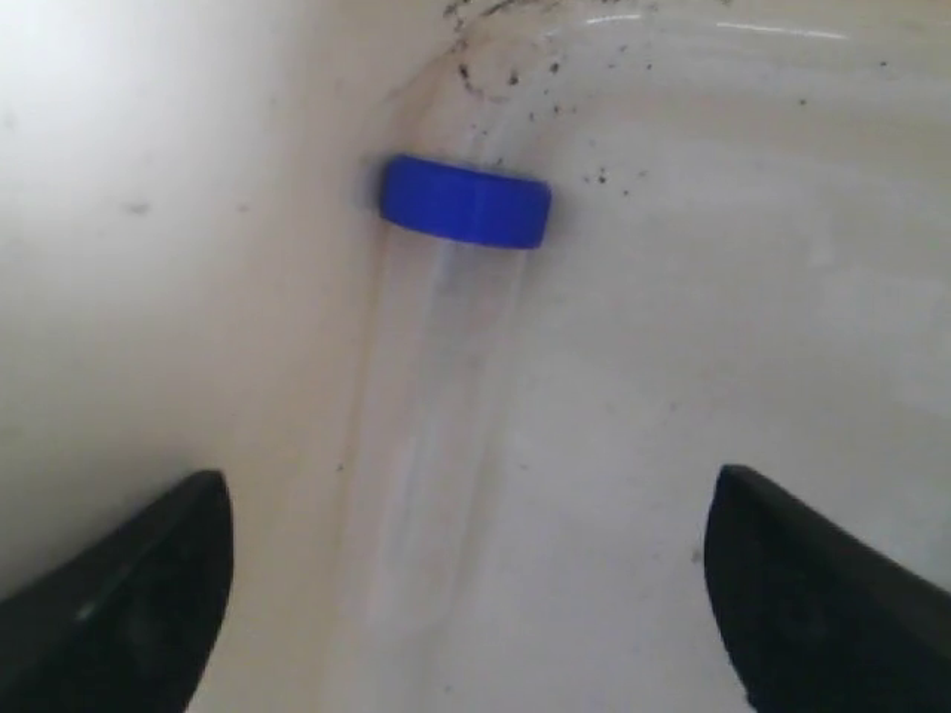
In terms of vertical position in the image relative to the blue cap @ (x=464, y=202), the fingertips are further down.
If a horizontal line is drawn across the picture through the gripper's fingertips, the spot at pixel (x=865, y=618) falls below it.
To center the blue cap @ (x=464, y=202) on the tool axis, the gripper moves 0.1 centimeters left and 4.7 centimeters up.
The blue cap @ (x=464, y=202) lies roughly 5.5 centimeters from the fingertips.
